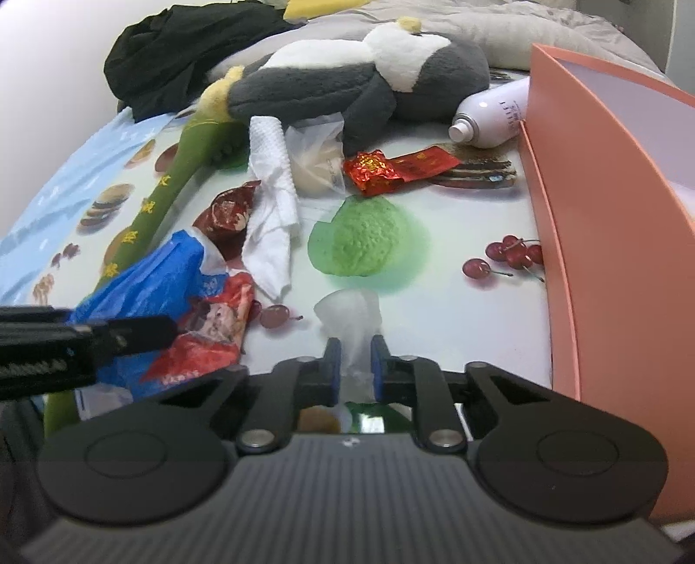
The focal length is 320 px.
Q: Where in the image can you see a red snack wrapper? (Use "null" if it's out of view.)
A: x=209, y=330
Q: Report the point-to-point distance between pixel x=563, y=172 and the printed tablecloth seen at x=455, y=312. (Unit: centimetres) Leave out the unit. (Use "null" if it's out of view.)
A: 11.5
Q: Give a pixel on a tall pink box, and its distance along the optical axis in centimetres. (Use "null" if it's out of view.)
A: x=608, y=208, 10.6 centimeters
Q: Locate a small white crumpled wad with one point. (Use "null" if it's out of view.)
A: x=347, y=308
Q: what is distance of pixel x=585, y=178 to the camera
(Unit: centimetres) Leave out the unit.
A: 13.2
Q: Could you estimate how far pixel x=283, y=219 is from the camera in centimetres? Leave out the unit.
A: 22.9
